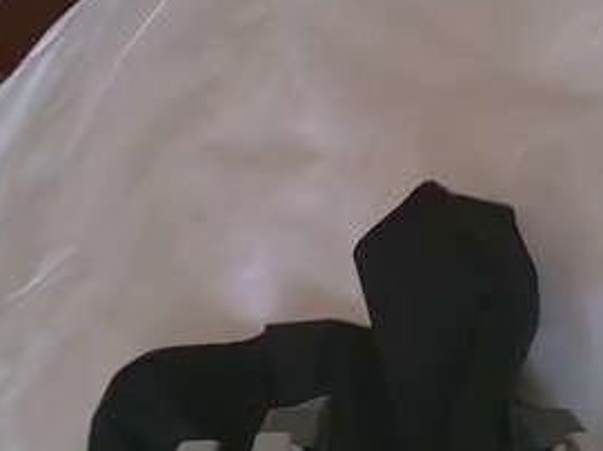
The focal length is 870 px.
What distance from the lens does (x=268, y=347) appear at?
13.34 inches

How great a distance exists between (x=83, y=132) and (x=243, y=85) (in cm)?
32.1

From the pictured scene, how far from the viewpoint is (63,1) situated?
2846mm

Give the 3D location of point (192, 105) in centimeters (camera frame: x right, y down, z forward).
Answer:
(-7.4, -8.3, 61.2)

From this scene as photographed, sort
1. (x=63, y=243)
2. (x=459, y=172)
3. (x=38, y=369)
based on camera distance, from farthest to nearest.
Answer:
(x=63, y=243) → (x=38, y=369) → (x=459, y=172)

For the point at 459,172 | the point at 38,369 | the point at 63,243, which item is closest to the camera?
the point at 459,172

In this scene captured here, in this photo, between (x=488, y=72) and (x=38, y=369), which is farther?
(x=38, y=369)

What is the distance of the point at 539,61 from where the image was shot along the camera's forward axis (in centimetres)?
32.6

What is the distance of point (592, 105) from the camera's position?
0.952ft

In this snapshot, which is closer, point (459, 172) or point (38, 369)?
point (459, 172)

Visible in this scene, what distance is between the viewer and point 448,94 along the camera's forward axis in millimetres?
361

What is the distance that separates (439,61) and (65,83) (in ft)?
2.494

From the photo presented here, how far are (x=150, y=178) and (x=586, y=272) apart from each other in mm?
393

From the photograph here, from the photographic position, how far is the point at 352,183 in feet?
1.267

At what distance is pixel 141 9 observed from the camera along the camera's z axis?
919mm

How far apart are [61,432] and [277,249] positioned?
0.175 metres

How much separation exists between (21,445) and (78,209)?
0.229 m

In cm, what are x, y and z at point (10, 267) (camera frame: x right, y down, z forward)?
(-24.4, 3.6, 75.9)

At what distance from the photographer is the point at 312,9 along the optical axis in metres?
0.523

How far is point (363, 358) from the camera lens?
0.958 feet

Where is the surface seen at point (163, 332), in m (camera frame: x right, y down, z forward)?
(-0.069, 0.055, 0.455)

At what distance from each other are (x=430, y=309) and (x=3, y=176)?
867 millimetres
